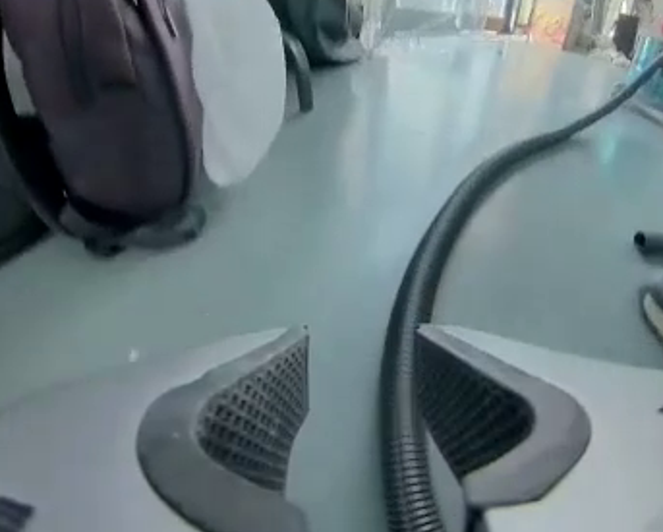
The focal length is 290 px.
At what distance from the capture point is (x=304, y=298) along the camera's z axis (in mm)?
307

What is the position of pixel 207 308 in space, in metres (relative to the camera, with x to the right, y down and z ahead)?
(-0.127, 0.047, 0.303)

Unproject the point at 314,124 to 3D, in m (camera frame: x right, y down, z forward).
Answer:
(-0.040, -0.283, 0.546)

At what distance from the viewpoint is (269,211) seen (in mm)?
391

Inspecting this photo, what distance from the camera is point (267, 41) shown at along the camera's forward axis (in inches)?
14.07

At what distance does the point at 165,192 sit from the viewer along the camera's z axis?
35.2cm

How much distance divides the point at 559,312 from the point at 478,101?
63.5 centimetres

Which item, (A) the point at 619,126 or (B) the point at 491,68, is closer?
(A) the point at 619,126

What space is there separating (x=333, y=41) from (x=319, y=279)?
83.1 cm

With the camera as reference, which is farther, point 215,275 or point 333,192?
point 333,192

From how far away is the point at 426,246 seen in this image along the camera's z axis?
316mm

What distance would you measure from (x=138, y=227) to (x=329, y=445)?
327 mm

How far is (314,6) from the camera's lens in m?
0.603

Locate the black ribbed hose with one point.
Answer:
[410, 509]

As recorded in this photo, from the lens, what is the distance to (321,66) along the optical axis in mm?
829

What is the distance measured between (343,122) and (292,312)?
430 millimetres

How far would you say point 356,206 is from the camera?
15.37 inches

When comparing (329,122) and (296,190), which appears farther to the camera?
(329,122)
